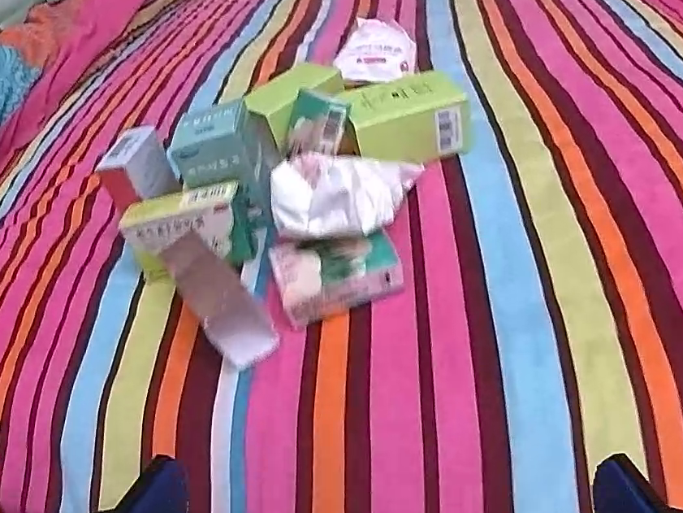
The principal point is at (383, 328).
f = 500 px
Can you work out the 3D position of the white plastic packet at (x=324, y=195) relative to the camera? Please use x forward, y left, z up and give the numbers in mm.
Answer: 261, 38, 67
